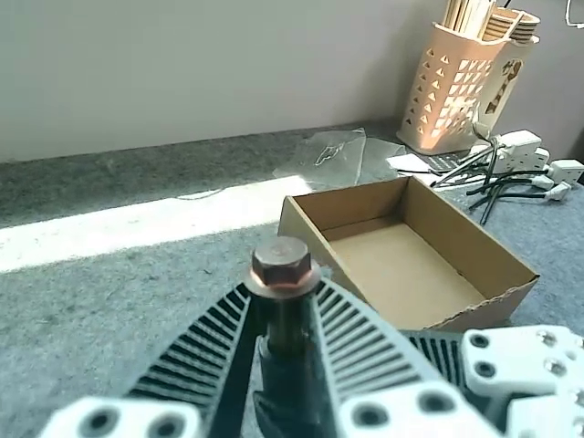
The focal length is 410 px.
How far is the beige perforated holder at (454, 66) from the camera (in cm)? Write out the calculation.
Physical size ≈ 15.3 cm
Edge pixels: (428, 153), (468, 39)
Size in the image = √((468 - 428)² + (153 - 39)²) = 121 px
Depth = focal length · physical size / size in the image = 410 · 15.3 / 121 = 51.8 cm
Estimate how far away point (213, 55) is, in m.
0.458
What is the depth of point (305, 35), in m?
0.500
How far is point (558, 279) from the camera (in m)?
0.404
